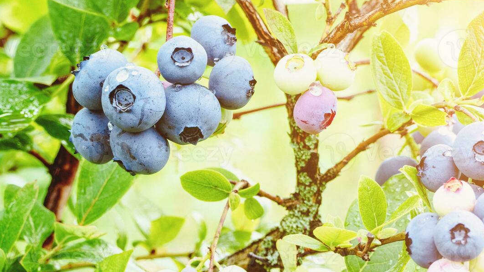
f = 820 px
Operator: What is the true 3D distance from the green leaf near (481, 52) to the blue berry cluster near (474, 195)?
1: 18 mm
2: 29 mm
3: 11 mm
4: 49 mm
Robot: 4: 49 mm
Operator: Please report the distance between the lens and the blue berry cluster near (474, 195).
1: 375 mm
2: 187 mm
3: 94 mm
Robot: 2: 187 mm
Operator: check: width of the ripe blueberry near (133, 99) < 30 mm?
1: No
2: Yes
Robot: 2: Yes
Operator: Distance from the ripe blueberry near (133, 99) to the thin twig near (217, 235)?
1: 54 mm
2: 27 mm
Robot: 1: 54 mm
